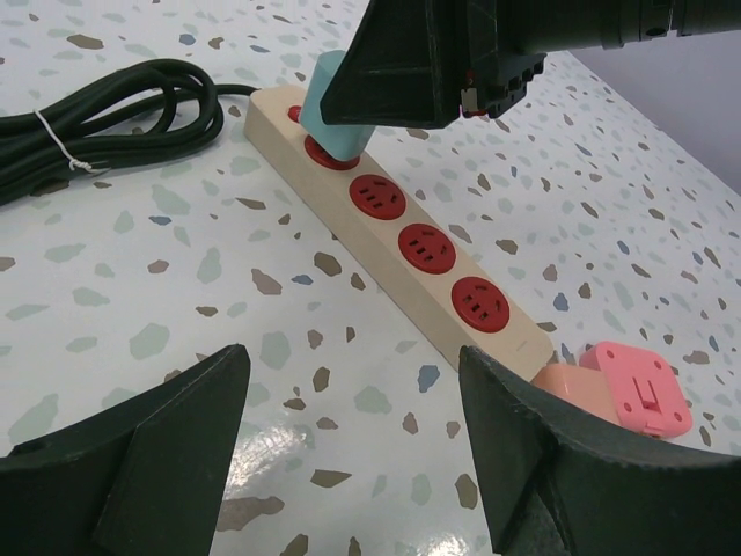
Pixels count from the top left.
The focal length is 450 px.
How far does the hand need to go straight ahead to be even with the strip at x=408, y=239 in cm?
around 11.5 cm
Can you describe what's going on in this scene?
A beige power strip with red sockets lies on a white, speckled surface, with a coiled dark cable at its far end. A black gripper reaching in from the top right is at a light blue block-like object on the strip. A pink object and a peach-coloured one sit by the near end, and two dark gripper fingers show at the bottom.
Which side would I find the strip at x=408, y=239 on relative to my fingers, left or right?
right
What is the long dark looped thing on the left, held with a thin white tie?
It's a coiled electrical cable.
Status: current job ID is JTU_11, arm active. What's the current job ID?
JTU_11
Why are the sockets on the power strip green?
They aren't green; the sockets are red.
